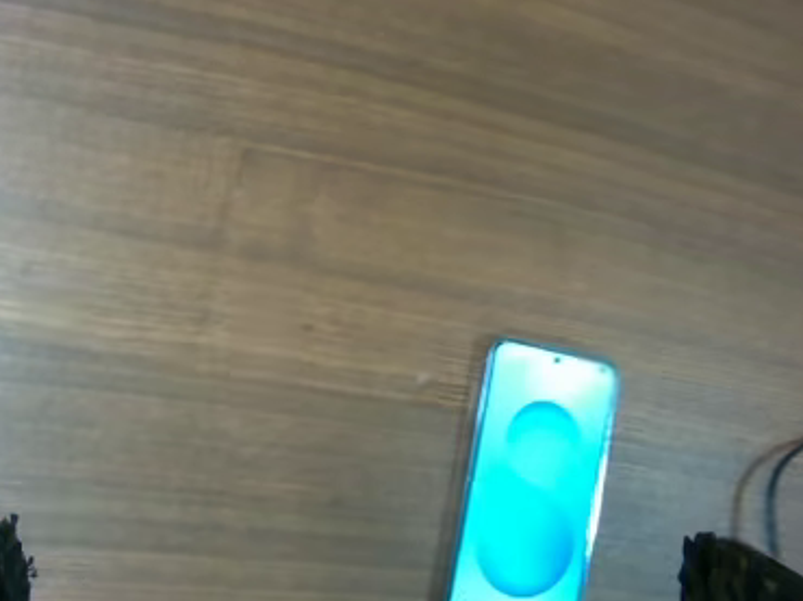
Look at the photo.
fingertip distance (the phone near (550, 391)) (mm) = 268
